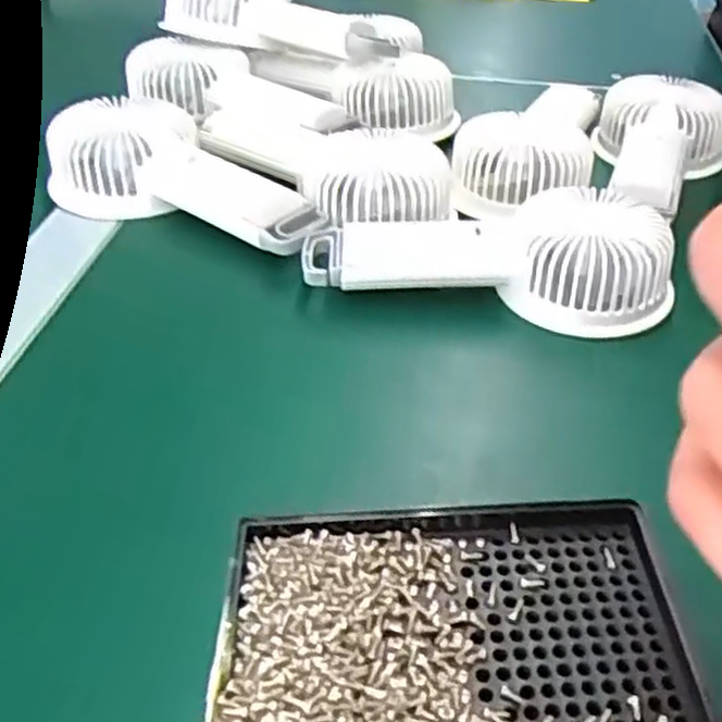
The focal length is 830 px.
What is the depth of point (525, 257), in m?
0.401
